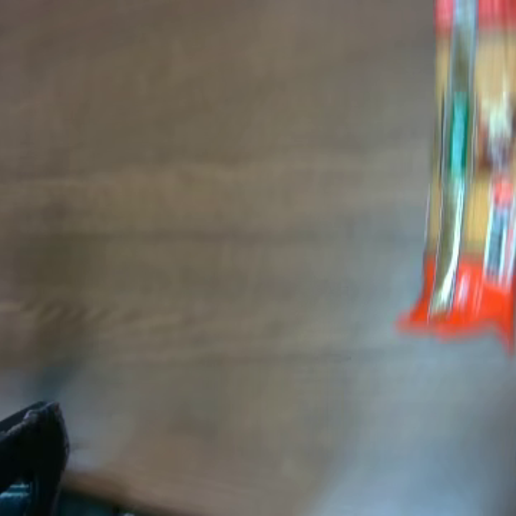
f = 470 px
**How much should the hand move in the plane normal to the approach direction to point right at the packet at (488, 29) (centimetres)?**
Right: 15.6cm, up: 8.3cm

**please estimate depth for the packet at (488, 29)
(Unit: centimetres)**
37.1cm

